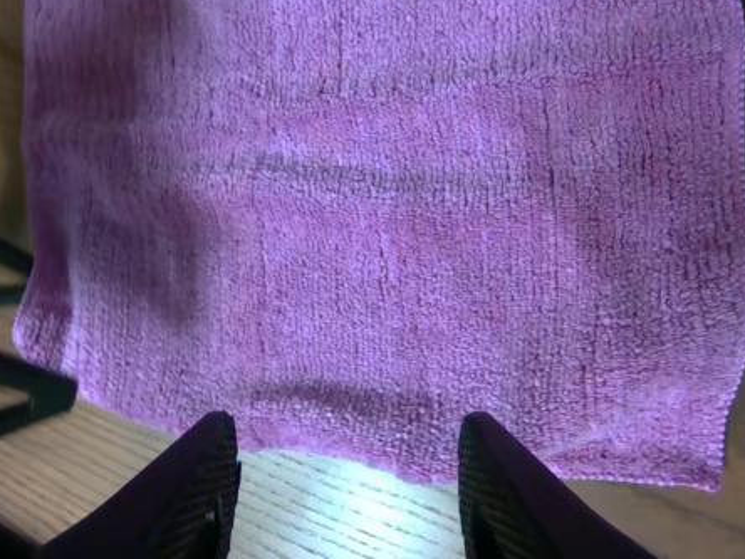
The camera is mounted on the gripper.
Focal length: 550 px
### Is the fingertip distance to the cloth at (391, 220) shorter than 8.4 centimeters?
nope

